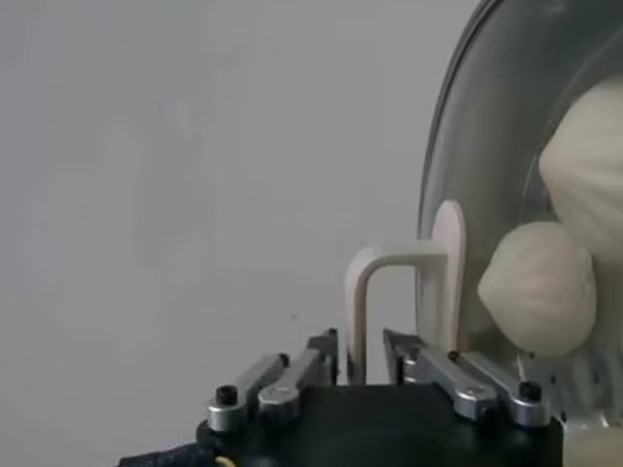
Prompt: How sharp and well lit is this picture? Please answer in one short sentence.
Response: It is a little soft and grainy, with dull, even lighting.

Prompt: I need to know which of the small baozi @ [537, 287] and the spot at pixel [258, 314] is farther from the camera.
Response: the spot at pixel [258, 314]

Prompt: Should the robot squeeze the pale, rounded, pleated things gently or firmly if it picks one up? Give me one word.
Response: Gently

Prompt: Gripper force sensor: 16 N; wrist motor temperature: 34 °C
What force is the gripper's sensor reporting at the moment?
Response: 16 N

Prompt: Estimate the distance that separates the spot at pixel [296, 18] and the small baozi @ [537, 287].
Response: 361 mm

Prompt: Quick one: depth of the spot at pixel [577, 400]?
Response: 247 mm

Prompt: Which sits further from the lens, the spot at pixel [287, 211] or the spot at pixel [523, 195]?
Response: the spot at pixel [287, 211]

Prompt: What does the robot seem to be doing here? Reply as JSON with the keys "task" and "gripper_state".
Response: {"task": "gripping or moving a container by its pale handle", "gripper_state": "around the handle"}

